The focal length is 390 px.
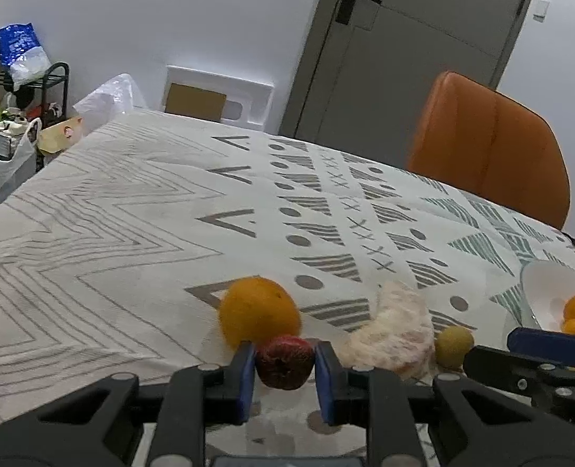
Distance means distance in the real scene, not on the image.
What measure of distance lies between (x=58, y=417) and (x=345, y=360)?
6.20 inches

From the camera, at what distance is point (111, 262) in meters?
0.215

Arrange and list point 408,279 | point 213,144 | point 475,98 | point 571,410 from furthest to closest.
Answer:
point 475,98 → point 213,144 → point 408,279 → point 571,410

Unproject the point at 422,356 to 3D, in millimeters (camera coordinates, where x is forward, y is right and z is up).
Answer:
(202, 75, -68)

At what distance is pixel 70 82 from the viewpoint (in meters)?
1.487

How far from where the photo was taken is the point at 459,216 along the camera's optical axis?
0.420 metres

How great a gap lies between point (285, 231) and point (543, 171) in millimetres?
778

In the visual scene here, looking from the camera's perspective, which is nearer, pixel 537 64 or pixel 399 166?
pixel 537 64

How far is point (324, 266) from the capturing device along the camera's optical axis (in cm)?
26.7

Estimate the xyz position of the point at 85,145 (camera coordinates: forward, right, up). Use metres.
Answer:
(0.337, -0.194, 0.087)

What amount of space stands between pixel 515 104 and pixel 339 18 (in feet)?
3.012

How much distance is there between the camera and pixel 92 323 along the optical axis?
176 millimetres

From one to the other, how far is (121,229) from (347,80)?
1.512 meters

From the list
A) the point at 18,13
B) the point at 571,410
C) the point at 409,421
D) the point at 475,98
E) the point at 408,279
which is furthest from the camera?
the point at 18,13

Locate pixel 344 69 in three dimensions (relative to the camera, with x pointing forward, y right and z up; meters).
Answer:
(1.539, 0.238, 0.693)

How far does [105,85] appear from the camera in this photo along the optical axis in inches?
53.24

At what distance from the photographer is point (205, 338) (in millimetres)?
191

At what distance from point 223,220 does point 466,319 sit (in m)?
0.196

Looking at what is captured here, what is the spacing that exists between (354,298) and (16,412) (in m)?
0.203

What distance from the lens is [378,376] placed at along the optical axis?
0.098 metres

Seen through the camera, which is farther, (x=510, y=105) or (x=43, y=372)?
(x=510, y=105)

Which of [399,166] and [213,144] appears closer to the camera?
[213,144]

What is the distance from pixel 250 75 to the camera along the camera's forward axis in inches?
60.95
